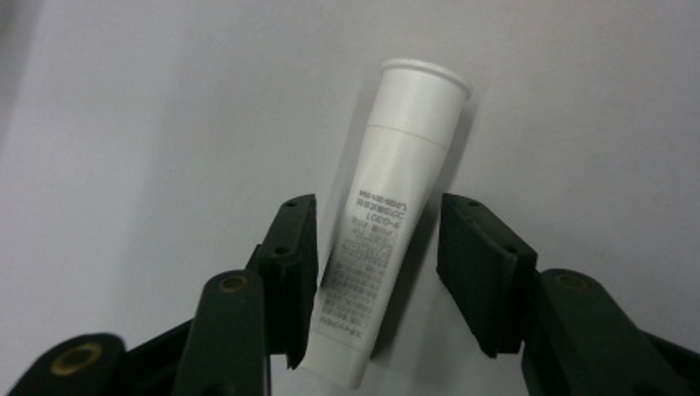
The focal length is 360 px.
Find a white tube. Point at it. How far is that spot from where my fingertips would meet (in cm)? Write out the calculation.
Where the fingertips would meet: at (380, 221), depth ≈ 11.4 cm
White tube: at (388, 205), depth ≈ 9.4 cm
Forward = object depth − fingertip depth = 9.4 − 11.4 = -2.0 cm
Right of the fingertips ≈ 0.1 cm
Down from the fingertips ≈ -0.6 cm
Straight-line distance = √(forward² + right² + down²) = √((-2.0)² + 0.1² + (-0.6)²) = 2.1 cm
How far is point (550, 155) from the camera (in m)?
0.106
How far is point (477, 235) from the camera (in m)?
0.074
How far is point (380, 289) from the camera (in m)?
0.096
